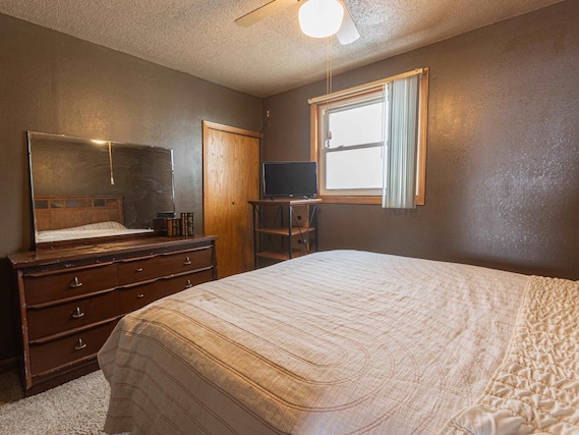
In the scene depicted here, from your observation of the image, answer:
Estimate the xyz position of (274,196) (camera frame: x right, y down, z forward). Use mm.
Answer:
(-176, -237, 3182)

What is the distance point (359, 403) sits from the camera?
643 mm

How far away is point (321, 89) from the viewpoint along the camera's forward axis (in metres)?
3.23

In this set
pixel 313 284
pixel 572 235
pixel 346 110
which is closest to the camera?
pixel 313 284

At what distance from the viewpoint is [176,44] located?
2.38m

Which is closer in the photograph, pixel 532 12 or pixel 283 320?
pixel 283 320

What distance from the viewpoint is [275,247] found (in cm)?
370

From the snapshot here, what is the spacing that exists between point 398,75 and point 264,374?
272cm

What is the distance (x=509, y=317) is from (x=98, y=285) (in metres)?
2.33

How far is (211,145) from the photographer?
3258 millimetres

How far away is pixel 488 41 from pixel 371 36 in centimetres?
87

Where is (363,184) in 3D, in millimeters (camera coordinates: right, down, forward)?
(781, -345, 3062)

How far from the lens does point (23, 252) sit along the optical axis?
1995mm

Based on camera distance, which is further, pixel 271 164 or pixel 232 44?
pixel 271 164

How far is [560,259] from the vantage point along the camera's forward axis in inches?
80.7

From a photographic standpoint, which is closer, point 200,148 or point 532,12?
point 532,12

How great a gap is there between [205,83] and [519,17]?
110 inches

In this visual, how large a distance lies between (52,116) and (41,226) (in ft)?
2.76

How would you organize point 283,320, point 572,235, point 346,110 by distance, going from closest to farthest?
point 283,320, point 572,235, point 346,110

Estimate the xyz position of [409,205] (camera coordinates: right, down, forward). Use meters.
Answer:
(1.08, -0.11, 2.62)

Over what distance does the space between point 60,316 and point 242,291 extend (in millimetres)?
1390

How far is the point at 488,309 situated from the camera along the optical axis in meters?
1.18

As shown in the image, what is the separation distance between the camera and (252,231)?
12.4ft
